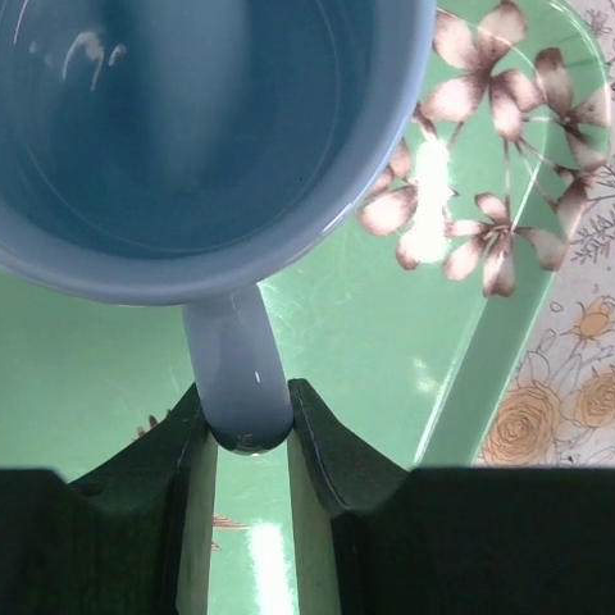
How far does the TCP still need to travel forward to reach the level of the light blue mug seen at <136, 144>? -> approximately 1.9 inches
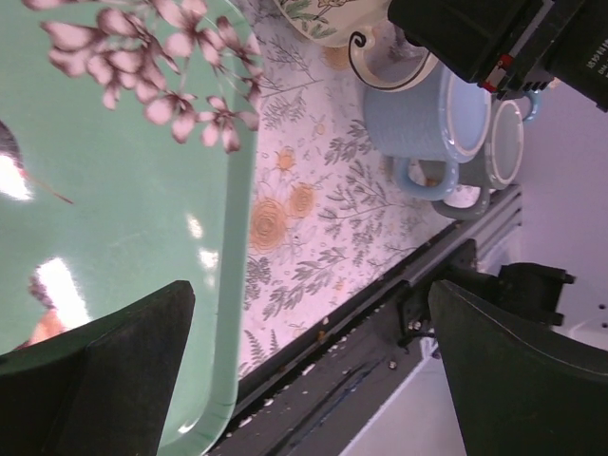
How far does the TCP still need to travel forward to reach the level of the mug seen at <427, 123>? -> approximately 8.2 inches
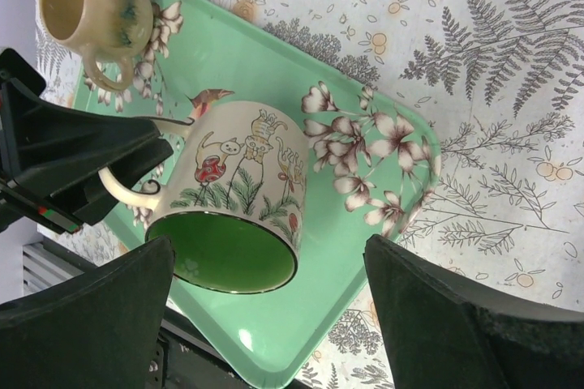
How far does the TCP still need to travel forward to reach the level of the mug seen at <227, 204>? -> approximately 1.5 inches
